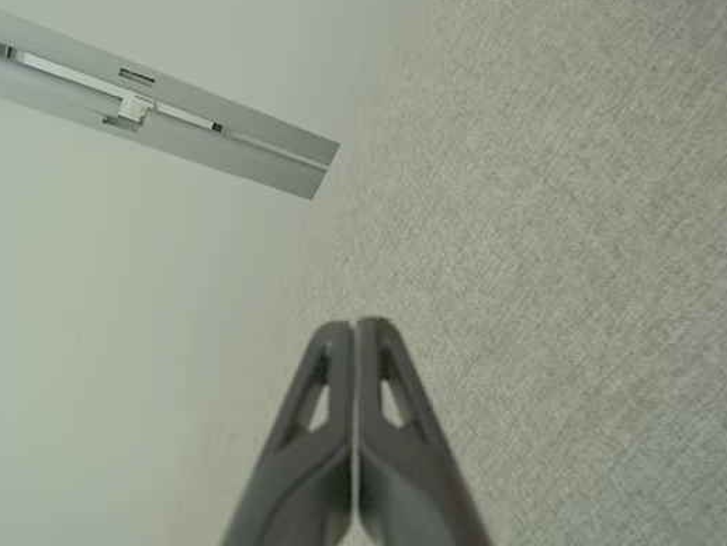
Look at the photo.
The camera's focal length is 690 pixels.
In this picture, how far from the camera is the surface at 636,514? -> 167 mm.
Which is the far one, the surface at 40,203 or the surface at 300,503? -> The surface at 40,203.
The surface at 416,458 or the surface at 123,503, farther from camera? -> The surface at 123,503.
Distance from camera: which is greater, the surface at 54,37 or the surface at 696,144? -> The surface at 54,37.
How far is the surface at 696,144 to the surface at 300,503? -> 153 mm.
